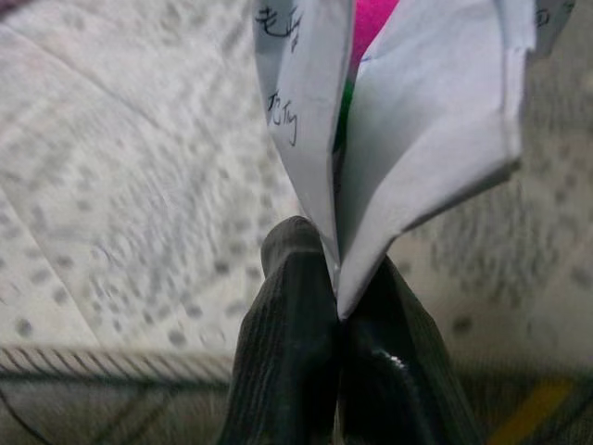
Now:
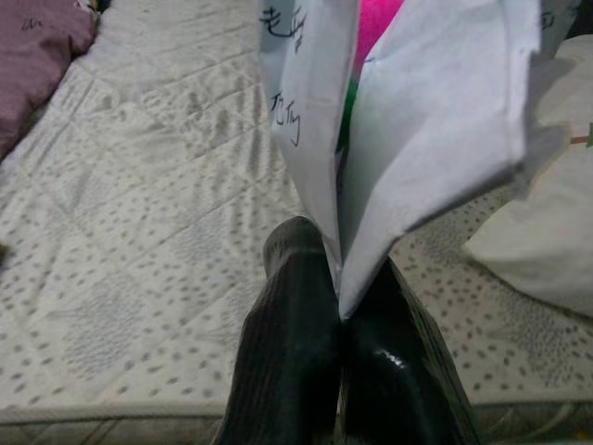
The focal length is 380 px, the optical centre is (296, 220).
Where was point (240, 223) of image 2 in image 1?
[186, 96]
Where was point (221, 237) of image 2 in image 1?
[151, 110]
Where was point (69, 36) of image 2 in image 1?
out of view
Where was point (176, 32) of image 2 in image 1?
out of view
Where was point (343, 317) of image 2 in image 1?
on the gripper
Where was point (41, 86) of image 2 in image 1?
out of view
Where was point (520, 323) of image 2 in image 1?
out of view
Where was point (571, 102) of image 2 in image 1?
out of view
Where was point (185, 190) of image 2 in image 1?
[122, 71]
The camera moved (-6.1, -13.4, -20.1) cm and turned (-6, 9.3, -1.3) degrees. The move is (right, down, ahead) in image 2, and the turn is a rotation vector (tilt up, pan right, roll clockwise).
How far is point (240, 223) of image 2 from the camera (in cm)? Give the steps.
Same point in image 1: (186, 96)
Lens distortion: small
Corrected for the turn = (186, 96) rotated by (6, -9.3, 1.3) degrees = (112, 37)
Shift in y = 37 - 223 = -186 px
Pixels from centre = 37 - 220 = -183 px
Depth = (focal length * move down - pixels from centre * move ahead) / shift = (380 * (-13.4) - (-183) * (-20.1)) / (-186) = (-5092 - 3678.3) / (-186) = -8770.3 / (-186) = 47.2 cm
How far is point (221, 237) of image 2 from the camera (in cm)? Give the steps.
Same point in image 1: (151, 110)
Lens distortion: small
Corrected for the turn = (151, 110) rotated by (6, -9.3, 1.3) degrees = (71, 50)
Shift in y = 50 - 237 = -187 px
Pixels from centre = 50 - 220 = -170 px
Depth = (focal length * move down - pixels from centre * move ahead) / shift = (380 * (-13.4) - (-170) * (-20.1)) / (-187) = (-5092 - 3417) / (-187) = -8509 / (-187) = 45.5 cm
